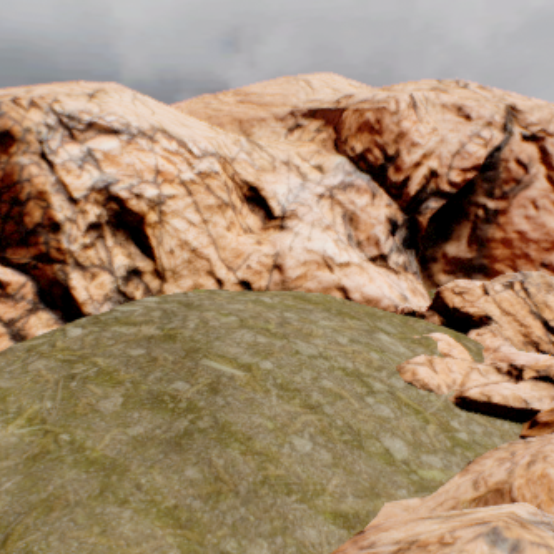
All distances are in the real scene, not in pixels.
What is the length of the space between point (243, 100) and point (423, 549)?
4798 cm

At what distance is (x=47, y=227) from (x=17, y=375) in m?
8.02

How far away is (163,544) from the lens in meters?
12.2

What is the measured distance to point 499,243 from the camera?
39115 millimetres

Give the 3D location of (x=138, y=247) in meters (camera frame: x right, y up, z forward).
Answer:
(-6.92, 1.41, 28.03)

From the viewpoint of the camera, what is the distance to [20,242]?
25796mm

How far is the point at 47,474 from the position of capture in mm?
14787

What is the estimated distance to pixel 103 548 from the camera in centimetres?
1195

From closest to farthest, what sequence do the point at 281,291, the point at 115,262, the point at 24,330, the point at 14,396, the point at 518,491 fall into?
the point at 518,491 < the point at 14,396 < the point at 24,330 < the point at 115,262 < the point at 281,291

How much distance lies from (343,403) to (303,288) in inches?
576

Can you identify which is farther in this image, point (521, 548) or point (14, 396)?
point (14, 396)

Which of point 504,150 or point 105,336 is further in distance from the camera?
point 504,150

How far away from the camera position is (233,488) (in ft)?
45.8

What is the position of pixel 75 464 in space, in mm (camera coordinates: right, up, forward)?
(-5649, -5360, 15119)

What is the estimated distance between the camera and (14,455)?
16.0 meters

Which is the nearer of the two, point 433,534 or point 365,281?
point 433,534

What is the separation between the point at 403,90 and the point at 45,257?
33.1m

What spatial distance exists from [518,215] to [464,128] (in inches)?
296

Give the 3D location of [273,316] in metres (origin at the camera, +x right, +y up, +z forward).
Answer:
(-0.09, -1.94, 24.96)

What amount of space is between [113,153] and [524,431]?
23.1 metres

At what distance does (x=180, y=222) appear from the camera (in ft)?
96.4

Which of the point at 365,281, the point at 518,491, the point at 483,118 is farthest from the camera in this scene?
the point at 483,118

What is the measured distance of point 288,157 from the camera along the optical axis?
125 feet
